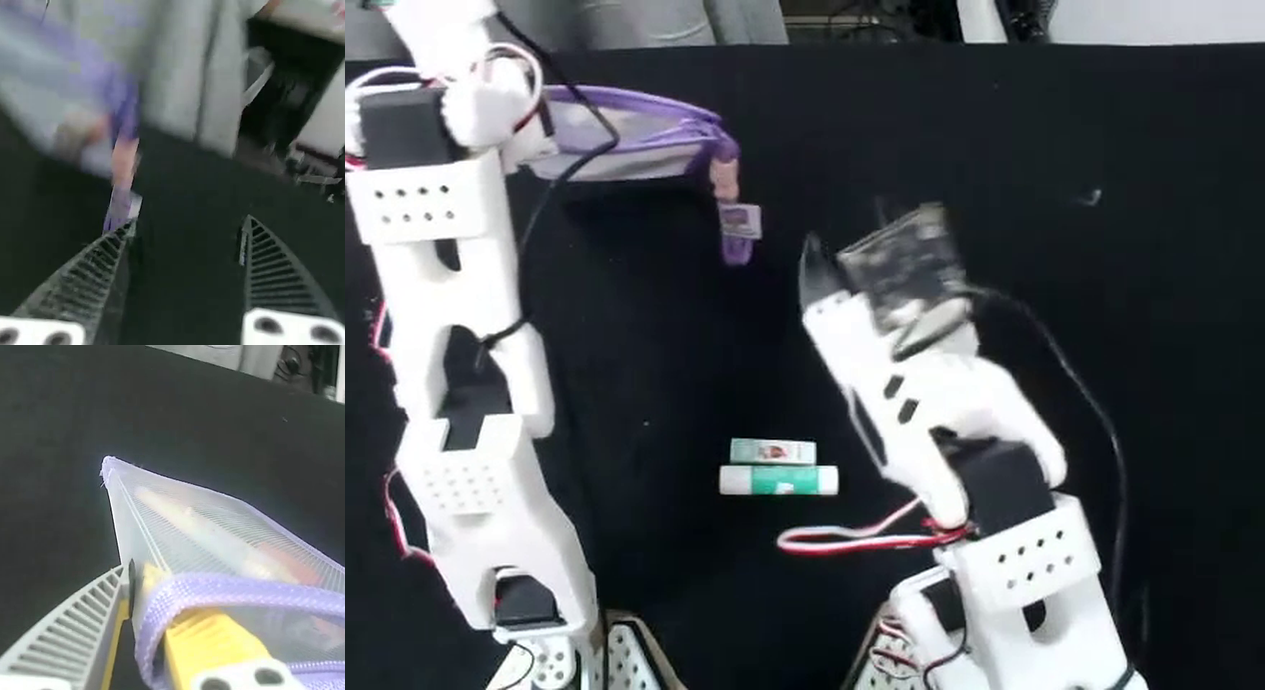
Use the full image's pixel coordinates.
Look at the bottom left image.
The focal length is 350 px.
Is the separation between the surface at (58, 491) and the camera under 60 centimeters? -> Yes
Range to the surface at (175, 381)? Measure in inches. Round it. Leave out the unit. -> 14
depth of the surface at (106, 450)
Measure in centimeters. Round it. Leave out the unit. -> 32
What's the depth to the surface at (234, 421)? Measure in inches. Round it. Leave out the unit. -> 14
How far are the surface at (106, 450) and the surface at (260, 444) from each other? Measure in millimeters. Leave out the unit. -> 154
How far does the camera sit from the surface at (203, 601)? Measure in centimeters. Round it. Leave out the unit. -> 10
